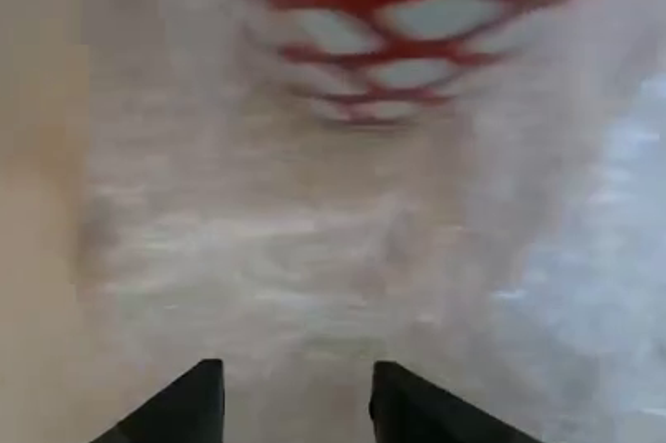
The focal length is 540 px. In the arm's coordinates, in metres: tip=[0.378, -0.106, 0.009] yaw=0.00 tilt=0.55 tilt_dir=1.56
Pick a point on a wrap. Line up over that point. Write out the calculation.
Wrap: at (268, 240)
Spot straight below the gripper: (301, 390)
Gap right in the image ≈ -0.007 m
Gap up in the image ≈ 0.035 m
Image right, in the arm's axes = (cos(yaw), sin(yaw)) = (cos(0.00), sin(0.00)) = (1.000, 0.000)
Image up, in the arm's axes = (-sin(yaw), cos(yaw)) = (0.000, 1.000)
Move = gap right × image right + gap up × image up = -0.007 × (1.000, 0.000) + 0.035 × (0.000, 1.000) = (-0.007, 0.035) m
Target = tip + move = (0.378, -0.106) + (-0.007, 0.035) = (0.371, -0.071) m
Distance to move = √((-0.007)² + 0.035²) = 0.036 m
Lined up already (within 0.02 m)? 0.036 ≥ 0.02, so no
